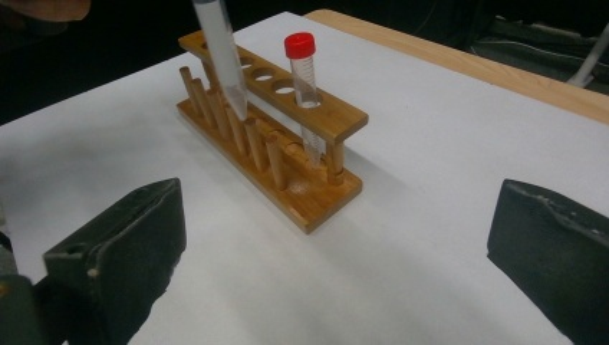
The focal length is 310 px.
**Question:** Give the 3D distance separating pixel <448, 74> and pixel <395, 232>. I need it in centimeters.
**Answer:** 26.2 centimeters

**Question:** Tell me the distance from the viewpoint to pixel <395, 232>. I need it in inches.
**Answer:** 10.0 inches

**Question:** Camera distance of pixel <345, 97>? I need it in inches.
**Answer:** 15.4 inches

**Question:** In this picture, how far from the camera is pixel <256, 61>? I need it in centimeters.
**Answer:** 29.0 centimeters

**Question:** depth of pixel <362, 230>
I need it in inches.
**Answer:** 10.1 inches

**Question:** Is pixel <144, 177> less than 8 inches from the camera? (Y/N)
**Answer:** N

